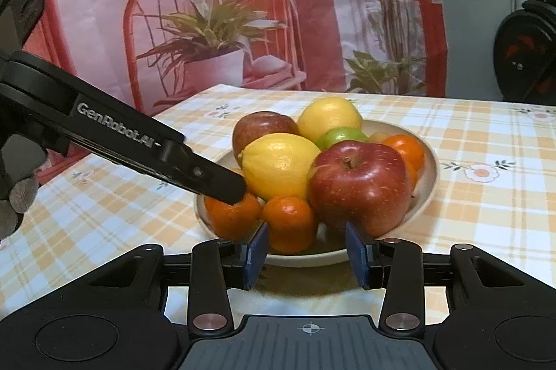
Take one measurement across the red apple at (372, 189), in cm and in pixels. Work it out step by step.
Real span ≈ 5.9 cm
Endpoints: (309, 177), (410, 197)
Span in pixels = √((410 − 309)² + (197 − 177)²) = 103 px
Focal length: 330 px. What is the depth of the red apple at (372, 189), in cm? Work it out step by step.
Distance from the camera = focal length × real span / span in pixels = 330 × 5.9 / 103 = 18.9 cm
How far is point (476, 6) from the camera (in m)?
1.250
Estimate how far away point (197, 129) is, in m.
0.468
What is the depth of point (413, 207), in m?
0.222
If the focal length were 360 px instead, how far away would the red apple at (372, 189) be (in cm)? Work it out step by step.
Distance from the camera = focal length × real span / span in pixels = 360 × 5.9 / 103 = 20.6 cm
